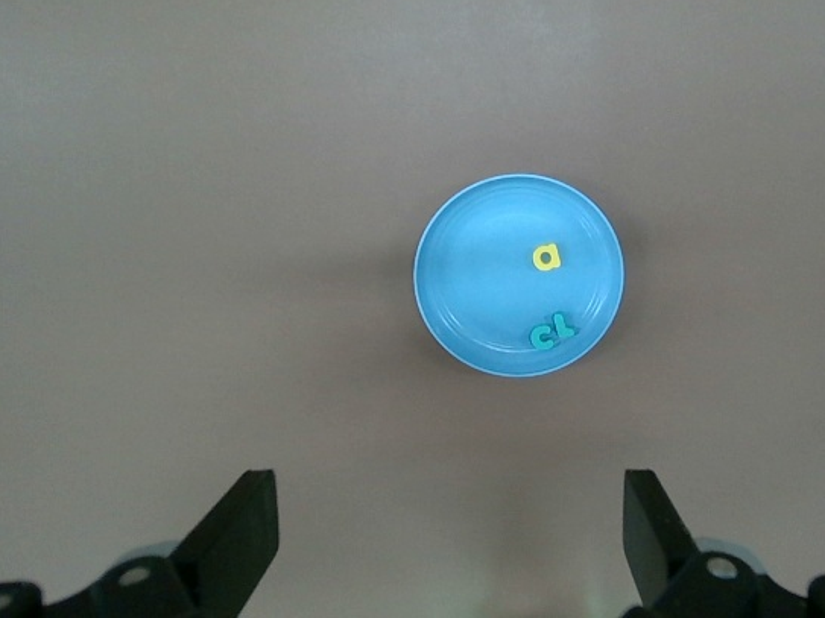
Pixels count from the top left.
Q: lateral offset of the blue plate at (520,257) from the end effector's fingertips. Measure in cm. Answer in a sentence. The lateral shift required before the jaws line up with the blue plate is 3.9 cm to the right.
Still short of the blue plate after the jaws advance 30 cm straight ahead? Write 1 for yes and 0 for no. 1
